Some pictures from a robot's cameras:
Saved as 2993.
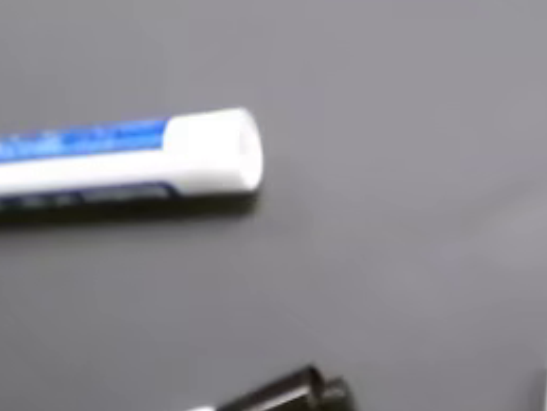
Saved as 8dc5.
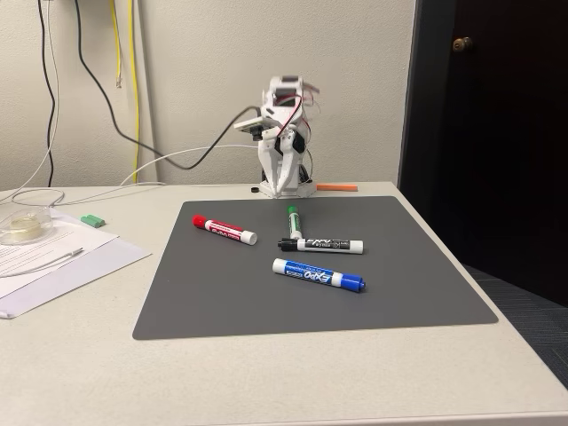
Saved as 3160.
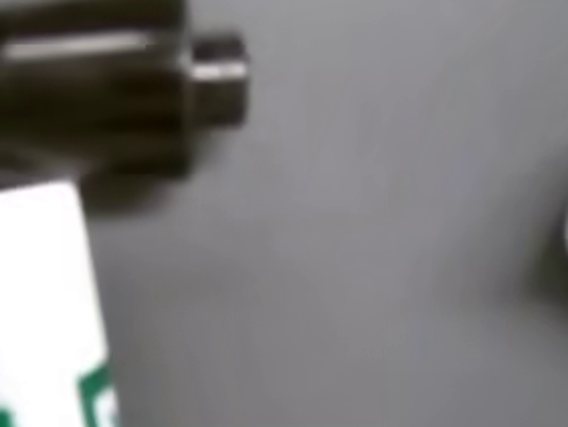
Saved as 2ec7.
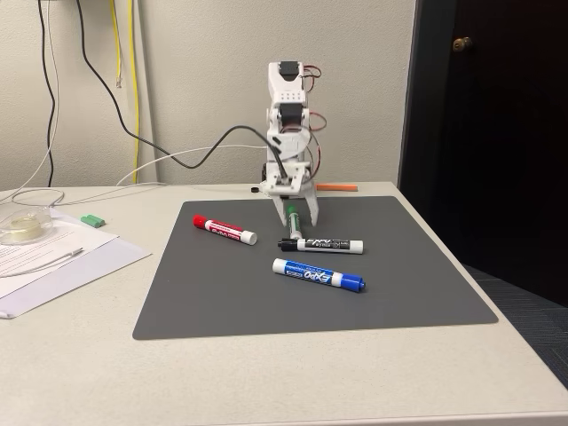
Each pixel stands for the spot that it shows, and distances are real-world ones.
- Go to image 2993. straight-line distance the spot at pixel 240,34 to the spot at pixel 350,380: 9 cm.
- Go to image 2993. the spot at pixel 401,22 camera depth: 17 cm.
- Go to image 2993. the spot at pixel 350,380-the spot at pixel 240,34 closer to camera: The spot at pixel 350,380.
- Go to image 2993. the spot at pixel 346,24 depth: 18 cm.
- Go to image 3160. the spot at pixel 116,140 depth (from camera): 6 cm.
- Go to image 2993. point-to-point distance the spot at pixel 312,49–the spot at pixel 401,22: 2 cm.
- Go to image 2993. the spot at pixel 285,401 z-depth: 14 cm.
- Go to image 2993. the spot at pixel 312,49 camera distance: 18 cm.
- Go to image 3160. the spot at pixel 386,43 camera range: 8 cm.
